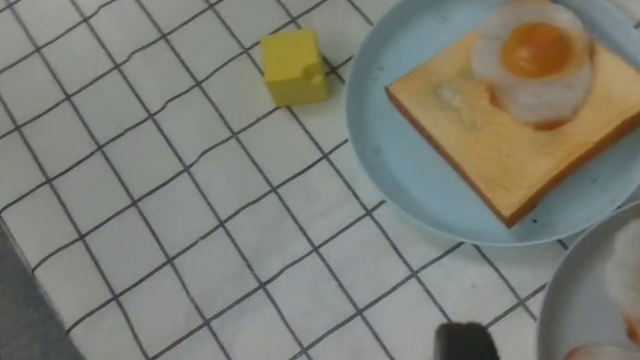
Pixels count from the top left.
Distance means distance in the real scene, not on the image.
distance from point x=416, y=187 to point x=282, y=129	10 cm
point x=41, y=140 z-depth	52 cm
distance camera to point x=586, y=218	44 cm
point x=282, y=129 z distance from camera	50 cm
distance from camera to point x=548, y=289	41 cm
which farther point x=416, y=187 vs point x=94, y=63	Point x=94, y=63
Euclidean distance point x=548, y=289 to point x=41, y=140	34 cm
